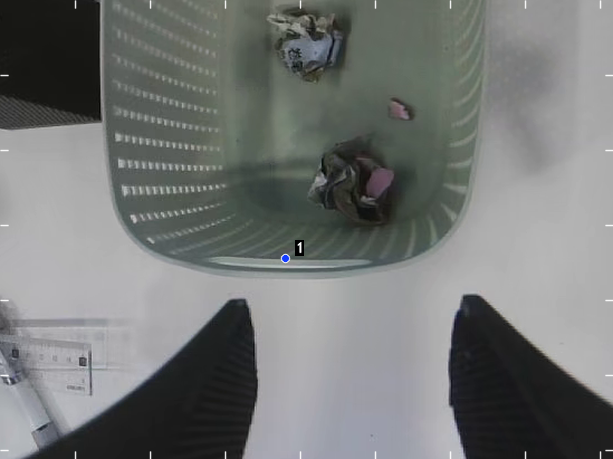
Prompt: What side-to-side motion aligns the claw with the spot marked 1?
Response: 2.5 centimetres left

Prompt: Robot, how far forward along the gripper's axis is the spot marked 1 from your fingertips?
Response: about 9.9 centimetres

